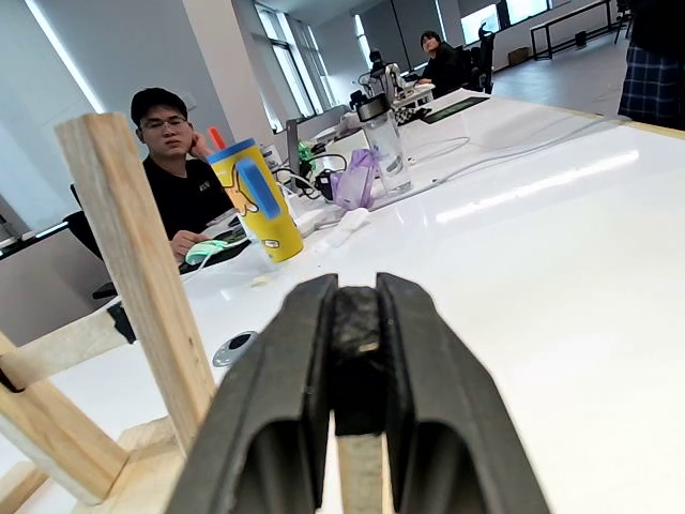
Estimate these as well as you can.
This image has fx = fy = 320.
Give the 3D distance separating the surface at (238, 285) and the surface at (444, 262).
Around 373 mm.
Give the 3D distance separating the surface at (604, 295) and the surface at (501, 263).
Around 94 mm.
Give the 3D distance separating the surface at (595, 441) and the surface at (40, 460).
Around 335 mm.
distance from camera to the surface at (444, 262)?
Around 365 mm.
From this vantage point, how far off is the surface at (40, 460)?
Around 213 mm.
Is the surface at (604, 295) further away from the camera than the surface at (501, 263)?
No.
